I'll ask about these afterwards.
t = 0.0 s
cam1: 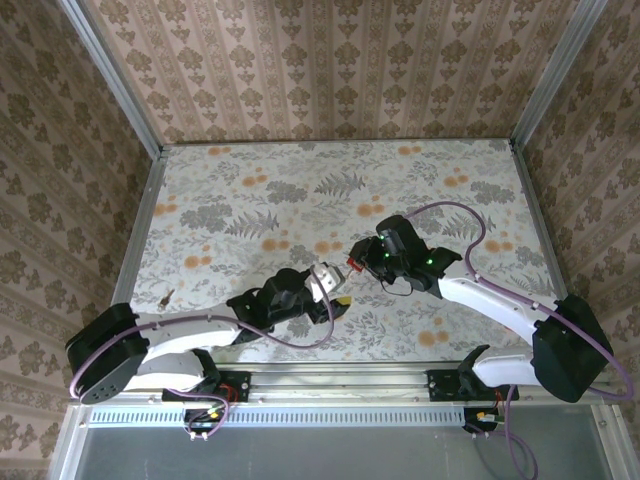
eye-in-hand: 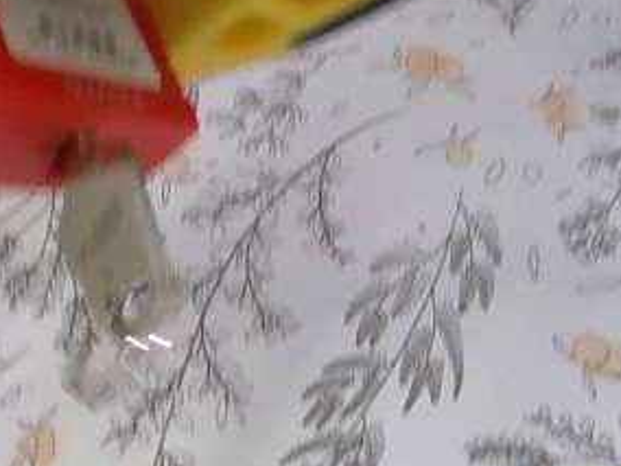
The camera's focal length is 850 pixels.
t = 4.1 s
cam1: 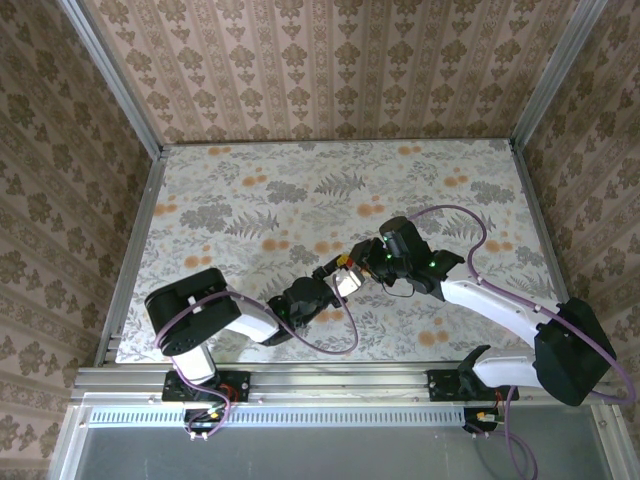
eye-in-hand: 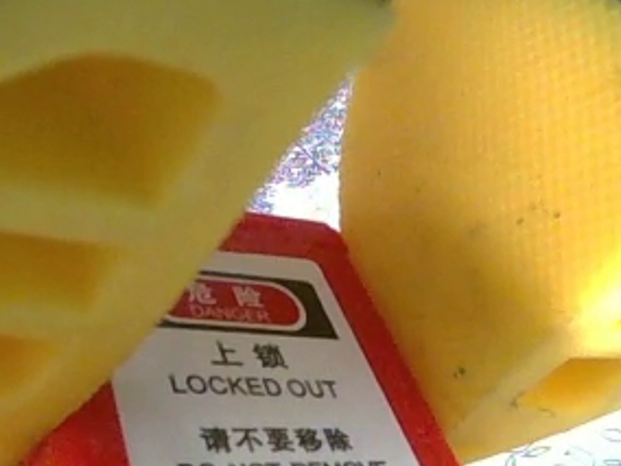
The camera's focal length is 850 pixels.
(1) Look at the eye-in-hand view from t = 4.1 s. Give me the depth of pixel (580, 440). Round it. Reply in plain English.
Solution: Seen from the camera, pixel (580, 440) lies at a depth of 21 cm.
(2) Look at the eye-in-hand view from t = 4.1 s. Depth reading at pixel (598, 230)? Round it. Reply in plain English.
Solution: Along the camera's viewing axis, pixel (598, 230) is 7 cm out.
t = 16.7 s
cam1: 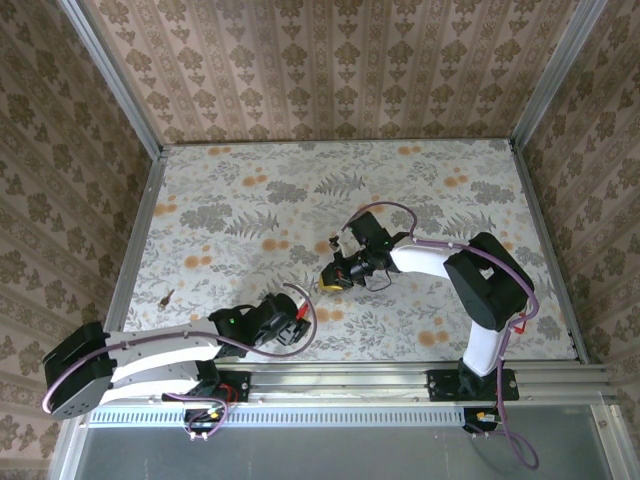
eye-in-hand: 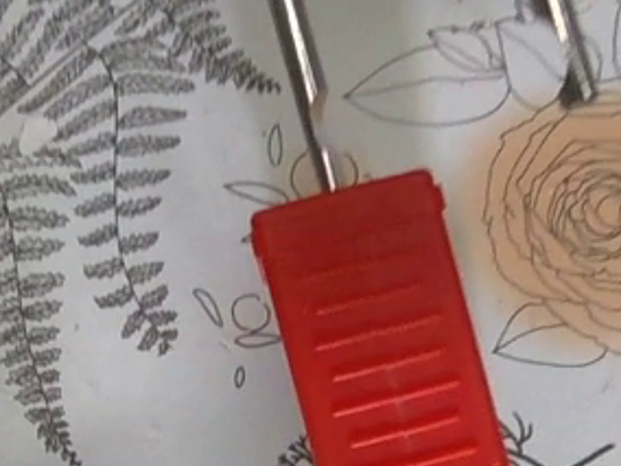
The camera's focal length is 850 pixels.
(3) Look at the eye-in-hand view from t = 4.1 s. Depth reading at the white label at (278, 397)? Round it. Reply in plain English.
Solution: The z-distance from the camera to the white label at (278, 397) is 8 cm.
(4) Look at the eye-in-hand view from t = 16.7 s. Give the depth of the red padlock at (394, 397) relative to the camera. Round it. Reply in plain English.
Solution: The red padlock at (394, 397) has a depth from the camera of 11 cm.
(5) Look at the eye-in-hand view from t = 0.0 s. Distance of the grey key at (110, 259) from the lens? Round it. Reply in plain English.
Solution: The camera is separated from the grey key at (110, 259) by 10 cm.
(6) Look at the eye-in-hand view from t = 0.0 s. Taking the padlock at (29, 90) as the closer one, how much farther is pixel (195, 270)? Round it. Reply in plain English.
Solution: Pixel (195, 270) sits deeper in the scene than the padlock at (29, 90), by 15 cm.
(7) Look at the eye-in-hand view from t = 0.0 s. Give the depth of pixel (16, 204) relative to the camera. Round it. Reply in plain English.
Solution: Seen from the camera, pixel (16, 204) lies at a depth of 26 cm.
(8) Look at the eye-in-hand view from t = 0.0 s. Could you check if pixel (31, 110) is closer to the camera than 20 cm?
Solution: Yep
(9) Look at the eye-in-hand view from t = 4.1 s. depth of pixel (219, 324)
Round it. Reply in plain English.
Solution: The depth of pixel (219, 324) is 8 cm.
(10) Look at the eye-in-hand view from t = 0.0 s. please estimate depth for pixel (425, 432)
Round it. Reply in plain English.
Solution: The distance between the lens and pixel (425, 432) is 22 cm.
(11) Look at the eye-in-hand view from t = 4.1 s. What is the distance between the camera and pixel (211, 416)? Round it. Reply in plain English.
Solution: The camera depth at pixel (211, 416) is 7 cm.
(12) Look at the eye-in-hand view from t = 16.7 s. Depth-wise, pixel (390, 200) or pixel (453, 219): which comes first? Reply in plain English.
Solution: Comparing pixel (390, 200) and pixel (453, 219), the smaller distance from the camera belongs to pixel (390, 200).
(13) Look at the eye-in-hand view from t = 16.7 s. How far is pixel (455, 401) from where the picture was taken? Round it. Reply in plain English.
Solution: Along the camera's viewing axis, pixel (455, 401) is 11 cm out.
